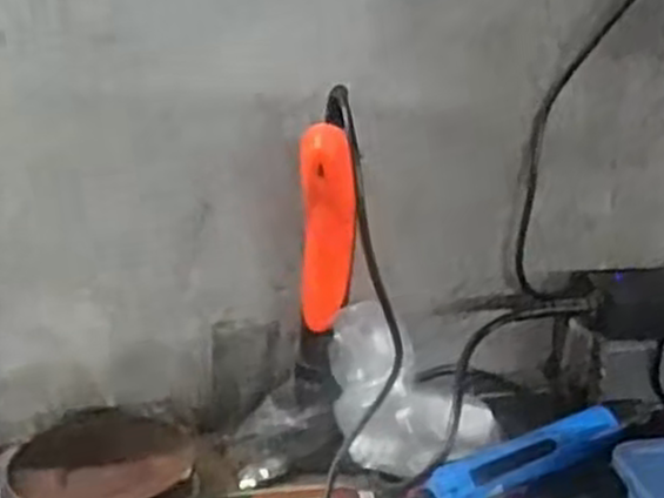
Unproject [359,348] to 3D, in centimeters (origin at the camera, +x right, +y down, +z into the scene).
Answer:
(2.2, 7.3, 67.9)

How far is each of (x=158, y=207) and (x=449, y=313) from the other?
9.61 inches

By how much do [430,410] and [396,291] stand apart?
0.377 ft

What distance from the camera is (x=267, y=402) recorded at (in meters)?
0.689

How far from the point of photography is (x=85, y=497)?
0.618 metres

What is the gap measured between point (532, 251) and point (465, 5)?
204mm

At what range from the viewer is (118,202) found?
68.6 centimetres

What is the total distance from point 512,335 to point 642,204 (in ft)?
0.512

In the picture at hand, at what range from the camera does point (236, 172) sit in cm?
69.2

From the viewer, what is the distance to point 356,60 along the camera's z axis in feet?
2.213

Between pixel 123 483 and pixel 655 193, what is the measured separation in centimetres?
47.0

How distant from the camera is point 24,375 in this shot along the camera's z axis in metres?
0.720

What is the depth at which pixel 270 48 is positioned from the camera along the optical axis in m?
0.663

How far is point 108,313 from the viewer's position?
2.348 feet

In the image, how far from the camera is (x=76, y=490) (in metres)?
0.627

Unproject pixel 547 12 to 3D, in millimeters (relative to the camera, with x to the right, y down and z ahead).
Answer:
(161, -175, 688)

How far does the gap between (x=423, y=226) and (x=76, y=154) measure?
0.252 metres

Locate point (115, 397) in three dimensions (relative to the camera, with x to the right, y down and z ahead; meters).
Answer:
(-0.161, 0.115, 0.738)
